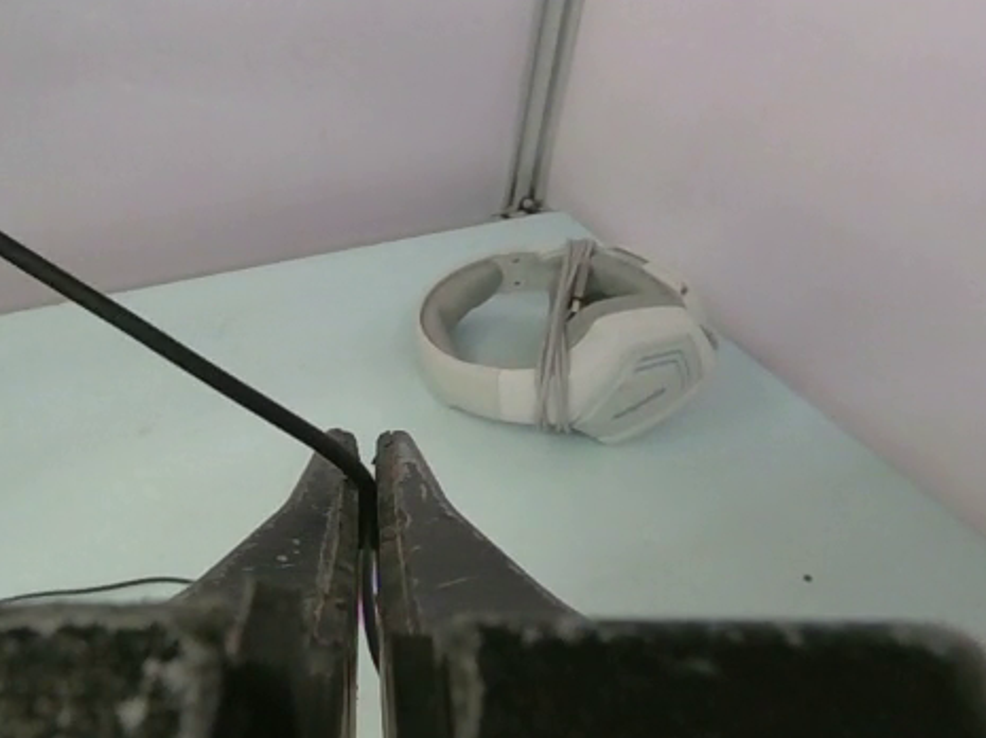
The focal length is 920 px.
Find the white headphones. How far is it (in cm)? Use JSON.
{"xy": [630, 346], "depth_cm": 58.3}
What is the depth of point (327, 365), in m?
0.680
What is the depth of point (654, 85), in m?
0.778
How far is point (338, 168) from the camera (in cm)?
85.9
